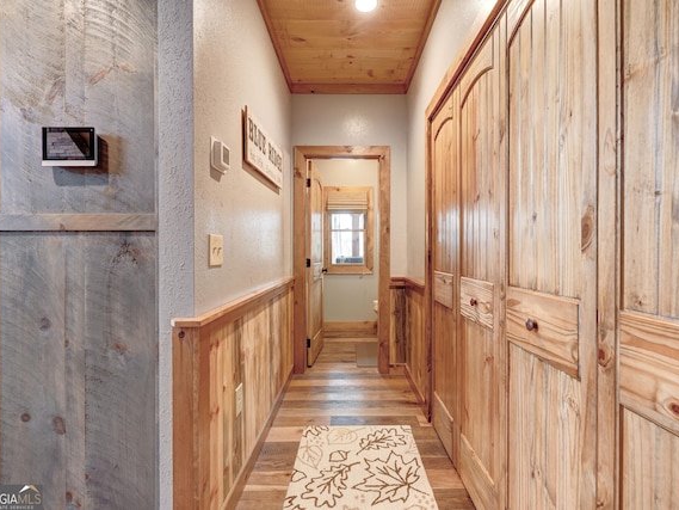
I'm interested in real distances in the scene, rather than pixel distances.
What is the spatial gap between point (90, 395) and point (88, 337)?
0.21m

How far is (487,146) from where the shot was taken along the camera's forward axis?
1.33 m

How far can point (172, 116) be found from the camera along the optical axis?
1.17 metres

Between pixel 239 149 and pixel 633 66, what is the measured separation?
4.74 ft

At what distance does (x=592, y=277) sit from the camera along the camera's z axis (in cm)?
76

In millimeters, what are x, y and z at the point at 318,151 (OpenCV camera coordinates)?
(-195, -961, 3094)

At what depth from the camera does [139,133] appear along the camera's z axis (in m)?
1.22

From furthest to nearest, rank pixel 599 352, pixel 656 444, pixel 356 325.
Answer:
pixel 356 325 → pixel 599 352 → pixel 656 444

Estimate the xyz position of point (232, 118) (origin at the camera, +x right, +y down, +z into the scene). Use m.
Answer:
(-0.49, -0.62, 1.53)

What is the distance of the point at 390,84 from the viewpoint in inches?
120

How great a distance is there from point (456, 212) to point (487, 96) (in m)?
0.57

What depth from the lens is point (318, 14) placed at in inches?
84.6

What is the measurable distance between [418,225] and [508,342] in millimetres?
1518

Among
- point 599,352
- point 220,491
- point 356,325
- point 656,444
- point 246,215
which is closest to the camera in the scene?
point 656,444

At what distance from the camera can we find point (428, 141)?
7.28 feet

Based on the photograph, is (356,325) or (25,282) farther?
(356,325)

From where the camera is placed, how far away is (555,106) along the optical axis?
894 mm

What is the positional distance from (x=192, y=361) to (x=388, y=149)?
2.51m

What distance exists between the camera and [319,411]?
2396mm

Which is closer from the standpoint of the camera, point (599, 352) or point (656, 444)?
point (656, 444)

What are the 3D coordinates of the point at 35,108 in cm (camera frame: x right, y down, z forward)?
(-110, -53, 124)

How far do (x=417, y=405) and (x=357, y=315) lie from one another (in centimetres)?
241

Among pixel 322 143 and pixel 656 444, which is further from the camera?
pixel 322 143
